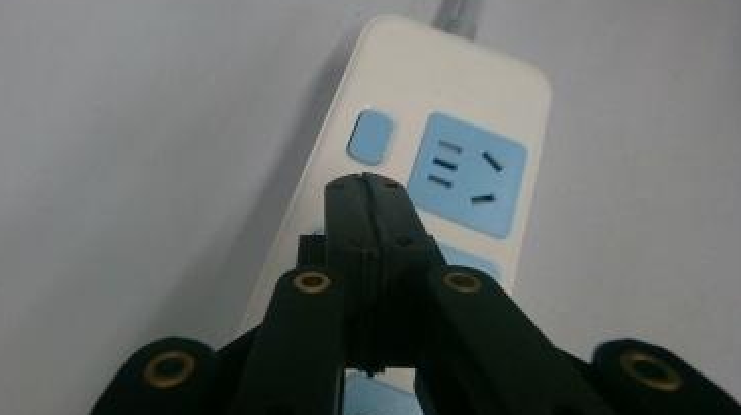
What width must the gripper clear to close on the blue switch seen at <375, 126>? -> 1.1 cm
